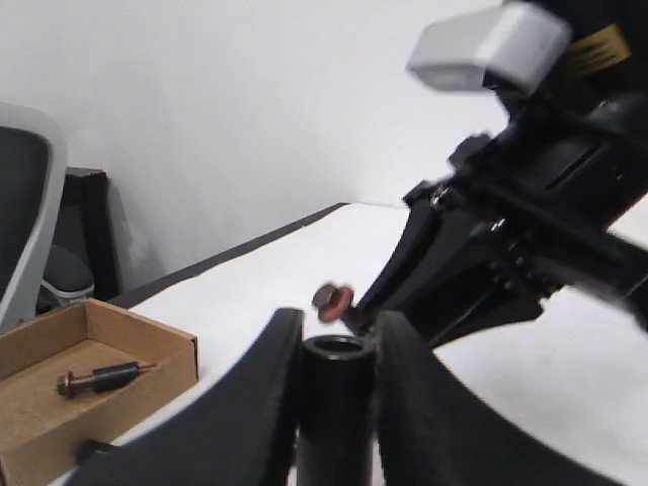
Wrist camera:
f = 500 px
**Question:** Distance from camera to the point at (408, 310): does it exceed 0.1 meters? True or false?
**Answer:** True.

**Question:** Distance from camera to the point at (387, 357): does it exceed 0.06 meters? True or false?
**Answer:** True.

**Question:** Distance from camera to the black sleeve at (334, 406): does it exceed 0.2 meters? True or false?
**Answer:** False.

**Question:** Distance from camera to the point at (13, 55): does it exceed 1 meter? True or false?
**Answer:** True.

